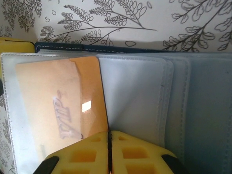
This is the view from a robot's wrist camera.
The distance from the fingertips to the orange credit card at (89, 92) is 3.1 cm.
